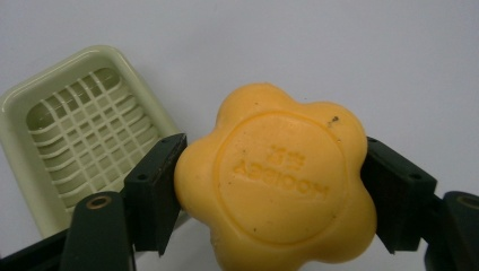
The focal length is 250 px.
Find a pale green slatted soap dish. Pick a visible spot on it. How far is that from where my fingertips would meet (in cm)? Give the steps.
Where the fingertips would meet: at (260, 151), depth ≈ 11.4 cm
Pale green slatted soap dish: at (85, 120), depth ≈ 16.0 cm
Forward = object depth − fingertip depth = 16.0 − 11.4 = 4.6 cm
Right of the fingertips ≈ -11.1 cm
Down from the fingertips ≈ -1.8 cm
Straight-line distance = √(forward² + right² + down²) = √(4.6² + (-11.1)² + (-1.8)²) = 12.1 cm
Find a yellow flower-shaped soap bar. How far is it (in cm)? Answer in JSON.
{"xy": [268, 183], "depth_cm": 6.5}
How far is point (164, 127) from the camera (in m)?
0.14
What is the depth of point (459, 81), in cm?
18.6
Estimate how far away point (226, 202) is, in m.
0.07
